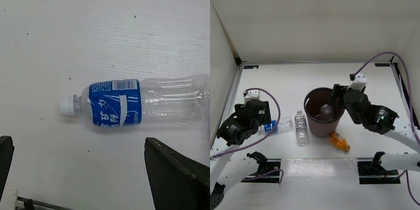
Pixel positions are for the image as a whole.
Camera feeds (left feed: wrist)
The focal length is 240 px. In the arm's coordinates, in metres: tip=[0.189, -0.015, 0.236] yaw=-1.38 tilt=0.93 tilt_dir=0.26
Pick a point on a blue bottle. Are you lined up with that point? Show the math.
Blue bottle: pixel (140, 102)
Where the gripper would land, going straight down: (98, 132)
Offset right in the image ≈ 0.058 m
Offset up in the image ≈ 0.042 m
Image right, in the arm's axes = (cos(yaw), sin(yaw)) = (cos(-1.38), sin(-1.38)) = (0.190, -0.982)
Image up, in the arm's axes = (-sin(yaw), cos(yaw)) = (0.982, 0.190)
Move = offset right × image right + offset up × image up = 0.058 × (0.190, -0.982) + 0.042 × (0.982, 0.190) = (0.052, -0.049) m
Target = tip + move = (0.189, -0.015) + (0.052, -0.049) = (0.241, -0.064) m
Distance to move = √(0.052² + (-0.049)²) = 0.071 m
Lined up (within 0.02 m)? 0.071 ≥ 0.02, so no
